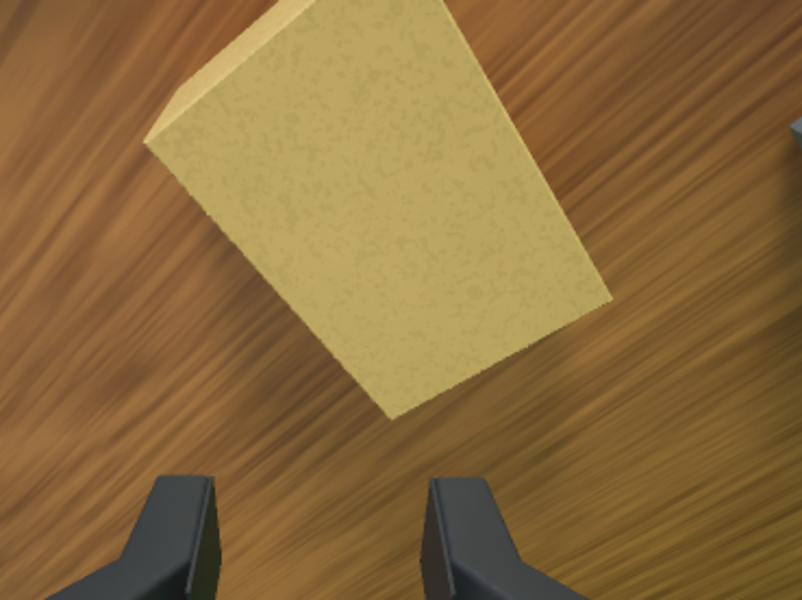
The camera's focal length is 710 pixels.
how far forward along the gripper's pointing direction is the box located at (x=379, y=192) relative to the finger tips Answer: 9.3 centimeters
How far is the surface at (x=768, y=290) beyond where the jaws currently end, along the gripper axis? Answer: 14.7 centimeters
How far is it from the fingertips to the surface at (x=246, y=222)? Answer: 9.7 centimeters
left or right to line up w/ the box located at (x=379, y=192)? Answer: Right
